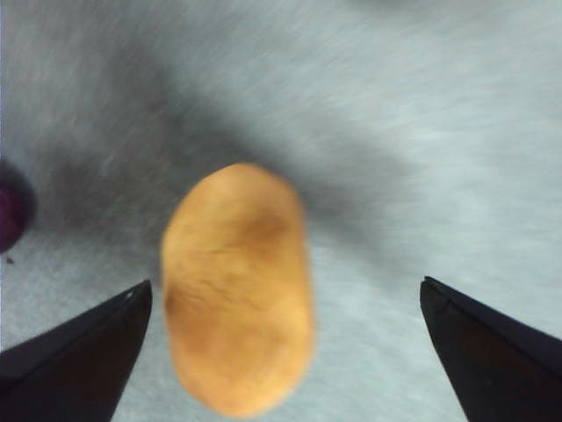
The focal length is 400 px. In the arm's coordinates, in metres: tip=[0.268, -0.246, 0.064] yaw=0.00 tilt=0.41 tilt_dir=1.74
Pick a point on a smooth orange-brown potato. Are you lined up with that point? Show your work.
Smooth orange-brown potato: pixel (239, 303)
Going straight down, the gripper lands at: (287, 292)
Offset right in the image ≈ -0.015 m
Offset up in the image ≈ -0.003 m
Image right, in the arm's axes = (cos(yaw), sin(yaw)) = (cos(0.00), sin(0.00)) = (1.000, 0.000)
Image up, in the arm's axes = (-sin(yaw), cos(yaw)) = (0.000, 1.000)
Move = offset right × image right + offset up × image up = -0.015 × (1.000, 0.000) + (-0.003) × (0.000, 1.000) = (-0.015, -0.003) m
Target = tip + move = (0.268, -0.246) + (-0.015, -0.003) = (0.253, -0.249) m
Distance to move = √((-0.015)² + (-0.003)²) = 0.015 m
Lined up (within 0.02 m)? 0.015 < 0.02, so yes
